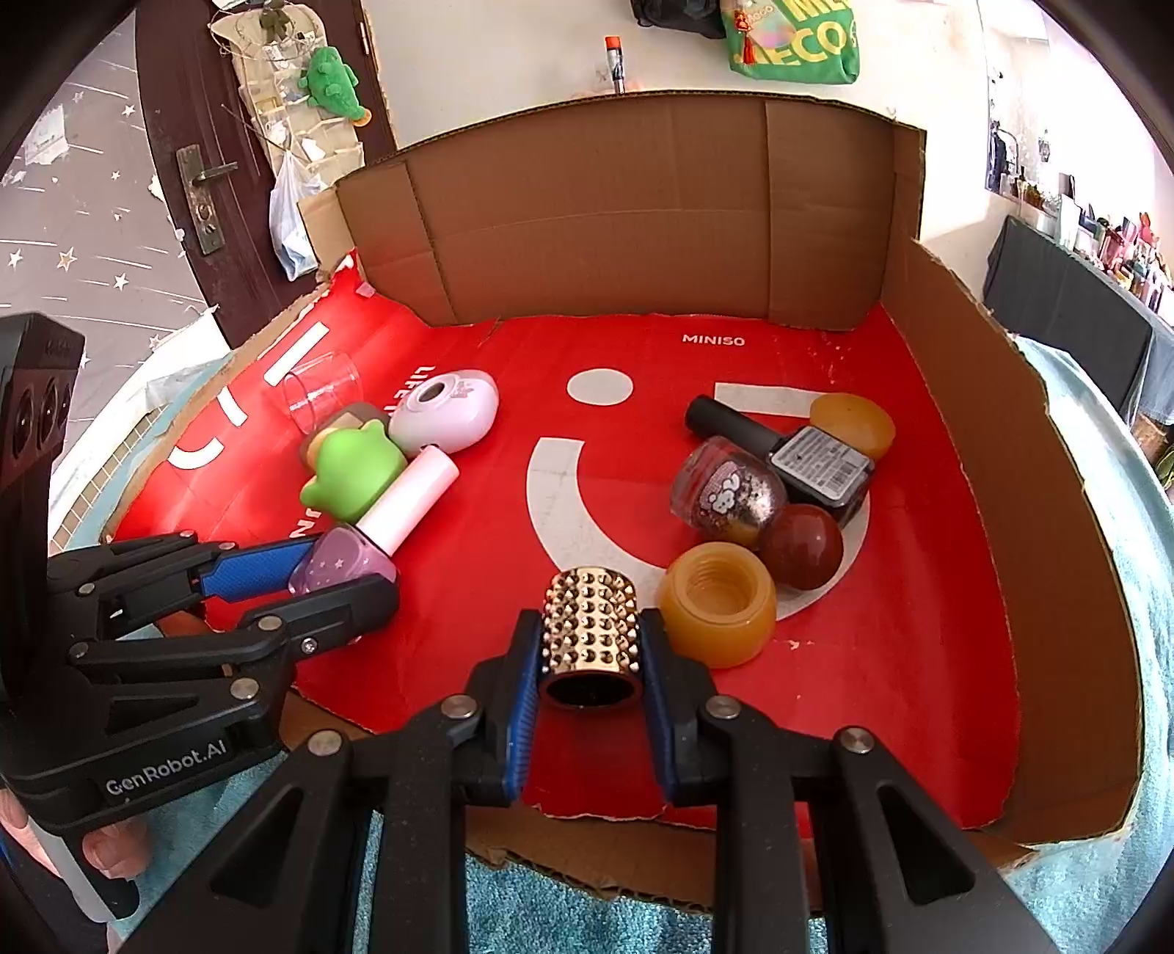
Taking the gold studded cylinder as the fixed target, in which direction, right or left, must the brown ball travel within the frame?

left

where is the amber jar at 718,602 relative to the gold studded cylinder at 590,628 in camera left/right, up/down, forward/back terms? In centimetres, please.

3.5 cm to the right / 0.2 cm up / 1.4 cm forward

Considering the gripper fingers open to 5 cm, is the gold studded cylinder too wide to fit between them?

nope

